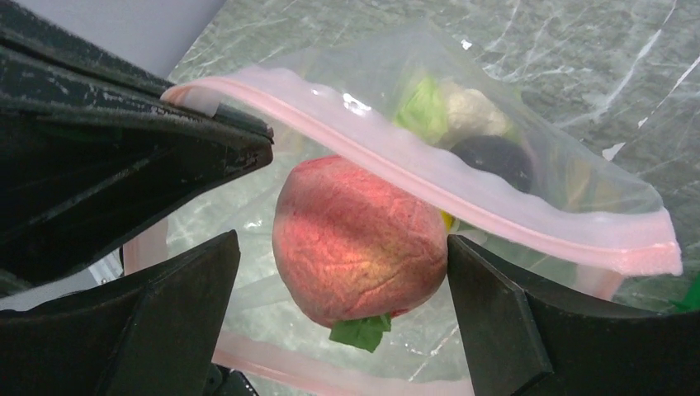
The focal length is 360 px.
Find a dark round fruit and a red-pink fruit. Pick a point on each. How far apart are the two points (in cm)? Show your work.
Dark round fruit: at (489, 153), depth ≈ 35.2 cm
Red-pink fruit: at (361, 235), depth ≈ 11.9 cm
Gap across the image ≈ 14.1 cm
Depth gap = 35.2 - 11.9 = 23.3 cm
Straight-line distance = √(gap across the image² + depth gap²) = √(14.1² + 23.3²) = 27.2 cm
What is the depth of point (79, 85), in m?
0.08
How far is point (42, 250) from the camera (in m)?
0.10
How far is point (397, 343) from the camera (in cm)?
35.2
